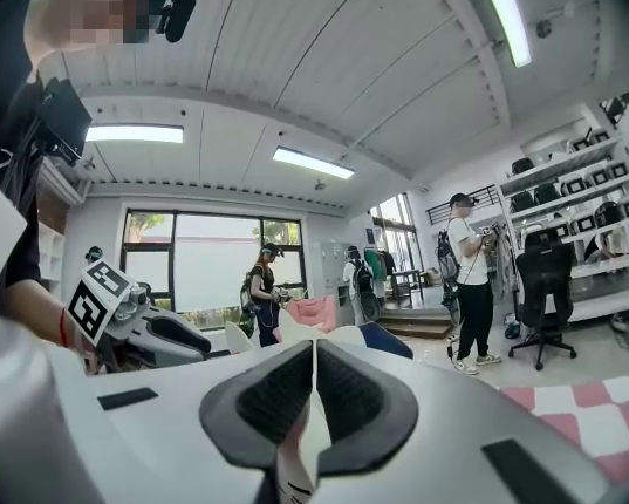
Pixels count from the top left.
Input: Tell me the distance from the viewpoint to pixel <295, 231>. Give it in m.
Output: 4.14
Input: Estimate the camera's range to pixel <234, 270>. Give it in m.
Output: 3.26
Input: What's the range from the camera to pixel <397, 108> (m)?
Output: 1.69
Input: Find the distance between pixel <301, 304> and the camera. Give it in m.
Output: 2.34
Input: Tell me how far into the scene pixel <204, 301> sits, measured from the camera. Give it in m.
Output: 2.84
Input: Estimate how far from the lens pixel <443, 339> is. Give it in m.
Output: 2.11
